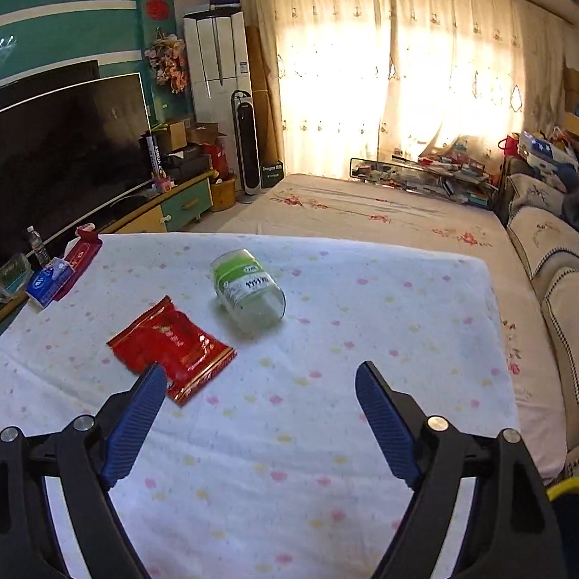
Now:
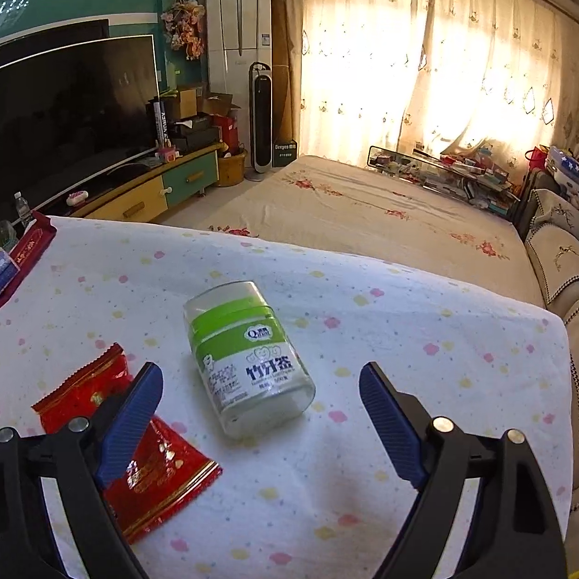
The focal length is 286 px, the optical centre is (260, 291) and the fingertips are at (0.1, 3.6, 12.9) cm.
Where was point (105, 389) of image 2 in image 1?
[161, 321]
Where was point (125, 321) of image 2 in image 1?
[168, 289]
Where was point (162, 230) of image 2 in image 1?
[184, 235]
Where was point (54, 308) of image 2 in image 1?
[111, 290]
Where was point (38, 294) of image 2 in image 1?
[95, 284]
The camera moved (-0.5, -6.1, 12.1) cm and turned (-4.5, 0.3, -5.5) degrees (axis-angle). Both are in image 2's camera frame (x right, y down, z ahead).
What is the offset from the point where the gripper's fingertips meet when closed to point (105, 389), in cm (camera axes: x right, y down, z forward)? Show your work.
In image 1: (161, 321)
Lens distortion: too large to triangulate
Estimated depth ≈ 14.6 cm
Right of the camera ≈ -9.3 cm
Down from the camera ≈ 5.9 cm
Offset = (right, down, depth) − fingertips = (-9.3, 5.9, 14.6) − (0.1, 3.6, 12.9) = (-9.4, 2.3, 1.7) cm
Between the fingers? no
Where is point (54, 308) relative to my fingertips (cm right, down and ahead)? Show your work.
In image 1: (111, 290)
Lens distortion: too large to triangulate
Estimated depth ≈ 20.8 cm
Right of the camera ≈ -18.5 cm
Down from the camera ≈ 1.6 cm
Offset = (right, down, depth) − fingertips = (-18.5, 1.6, 20.8) − (0.1, 3.6, 12.9) = (-18.6, -2.0, 7.9) cm
Between the fingers? no
